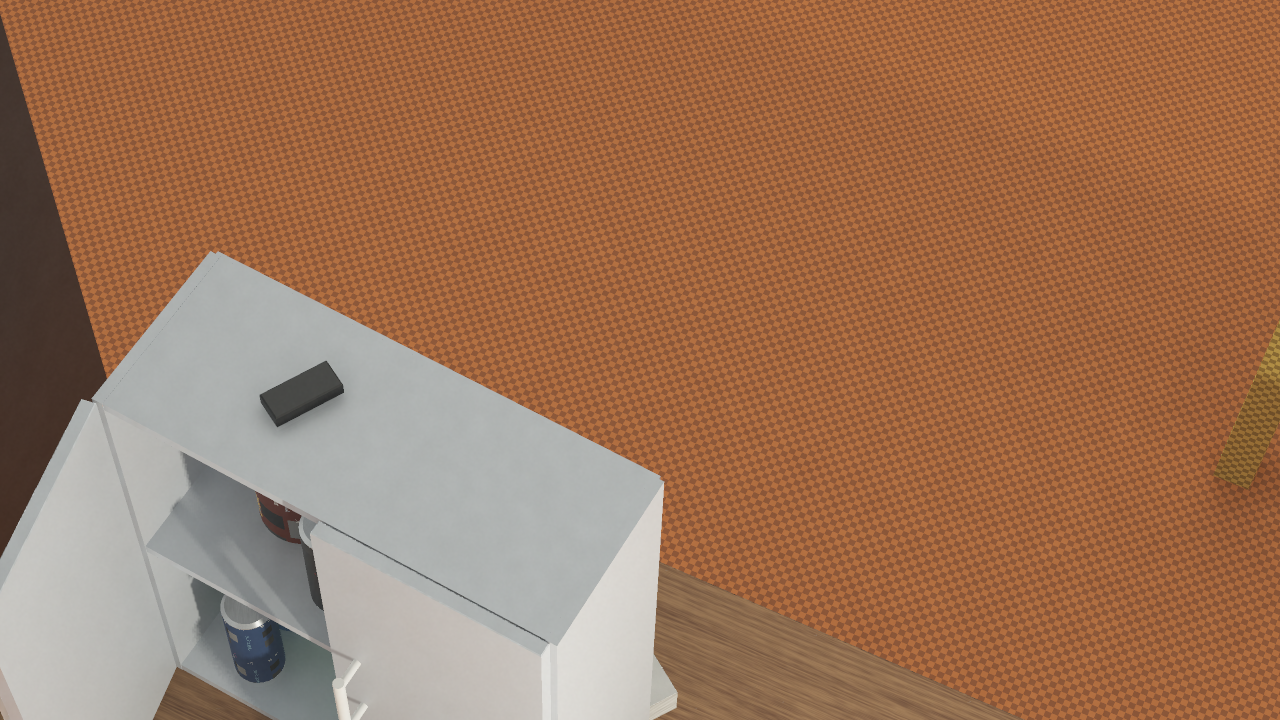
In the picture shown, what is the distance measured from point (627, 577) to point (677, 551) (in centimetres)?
147.7

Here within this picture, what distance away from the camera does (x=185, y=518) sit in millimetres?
2459

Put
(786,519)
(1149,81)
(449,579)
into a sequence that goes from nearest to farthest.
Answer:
1. (449,579)
2. (786,519)
3. (1149,81)

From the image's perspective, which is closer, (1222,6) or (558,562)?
(558,562)

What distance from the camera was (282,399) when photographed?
220.7 cm

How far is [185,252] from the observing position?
3956 millimetres

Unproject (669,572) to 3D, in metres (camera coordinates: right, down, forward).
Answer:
(0.032, 0.228, 2.749)

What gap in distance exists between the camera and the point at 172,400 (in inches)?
87.49

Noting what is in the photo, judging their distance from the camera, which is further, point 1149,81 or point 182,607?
point 1149,81

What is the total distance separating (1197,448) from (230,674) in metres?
1.713

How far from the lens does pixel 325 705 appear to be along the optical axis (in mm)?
2646

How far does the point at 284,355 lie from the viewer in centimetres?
224.9

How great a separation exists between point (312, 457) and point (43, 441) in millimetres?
860

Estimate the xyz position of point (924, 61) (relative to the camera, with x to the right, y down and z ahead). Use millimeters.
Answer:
(465, -488, 4189)

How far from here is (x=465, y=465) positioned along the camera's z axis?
219.5 cm

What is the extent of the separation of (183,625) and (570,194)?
154.7cm

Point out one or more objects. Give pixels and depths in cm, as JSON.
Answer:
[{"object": "block", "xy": [301, 393], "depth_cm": 221.1}]

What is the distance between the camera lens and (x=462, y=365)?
385.9 centimetres
